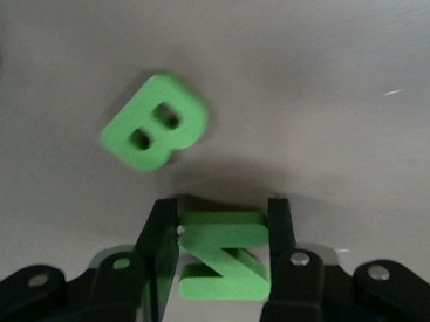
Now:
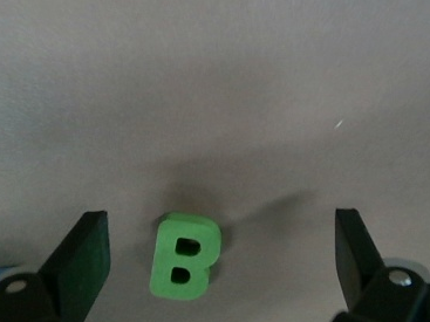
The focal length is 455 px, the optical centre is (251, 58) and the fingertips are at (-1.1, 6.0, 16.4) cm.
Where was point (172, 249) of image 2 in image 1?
[150, 108]
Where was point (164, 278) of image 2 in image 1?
[122, 132]
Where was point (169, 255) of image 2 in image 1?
[143, 112]
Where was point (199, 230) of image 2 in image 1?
[188, 107]
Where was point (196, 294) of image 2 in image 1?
[144, 167]
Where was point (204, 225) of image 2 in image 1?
[195, 106]
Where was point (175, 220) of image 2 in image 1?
[169, 83]
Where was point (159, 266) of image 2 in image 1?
[125, 117]
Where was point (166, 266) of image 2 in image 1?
[133, 122]
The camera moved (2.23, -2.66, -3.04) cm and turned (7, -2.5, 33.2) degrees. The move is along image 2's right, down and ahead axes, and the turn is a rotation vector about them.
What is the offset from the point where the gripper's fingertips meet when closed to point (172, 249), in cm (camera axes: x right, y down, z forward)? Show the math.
Match in image 1: (150, 108)
Lens distortion: small
Corrected for the turn = (150, 108) rotated by (-7, 2.5, -33.2) degrees = (228, 205)
Parallax in x = 228 - 172 = 56 px
Pixels from centre = 228 - 251 = -23 px
Depth = (focal length · move right - pixels from centre · move ahead) / parallax = (455 · 2.23 - (-23) · (-3.04)) / 56 = (1014.65 - 69.92) / 56 = 944.73 / 56 = 16.9 cm
Right of the camera = (x - centre x) · depth / focal length = (172 - 251) · 16.9 / 455 = -2.9 cm
Down from the camera = (y - centre y) · depth / focal length = (249 - 58) · 16.9 / 455 = 7.1 cm
Offset = (right, down, depth) - fingertips = (-2.9, 7.1, 16.9) - (-1.1, 6.0, 16.4) = (-1.8, 1.1, 0.5) cm
If I closed now, would that point be between the fingertips? maybe
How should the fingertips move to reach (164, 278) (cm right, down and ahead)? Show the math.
Match in image 1: (122, 132)
Lens distortion: small
Corrected for the turn = (122, 132) rotated by (-7, 2.5, -33.2) degrees = (217, 242)
Parallax in x = 217 - 164 = 53 px
Pixels from centre = 217 - 251 = -34 px
Depth = (focal length · move right - pixels from centre · move ahead) / parallax = (455 · 2.23 - (-34) · (-3.04)) / 53 = (1014.65 - 103.36) / 53 = 911.29 / 53 = 17.2 cm
Right of the camera = (x - centre x) · depth / focal length = (164 - 251) · 17.2 / 455 = -3.3 cm
Down from the camera = (y - centre y) · depth / focal length = (278 - 58) · 17.2 / 455 = 8.3 cm
Offset = (right, down, depth) - fingertips = (-3.3, 8.3, 17.2) - (-1.1, 6.0, 16.4) = (-2.2, 2.3, 0.8) cm
If I closed now, would that point be between the fingertips? no
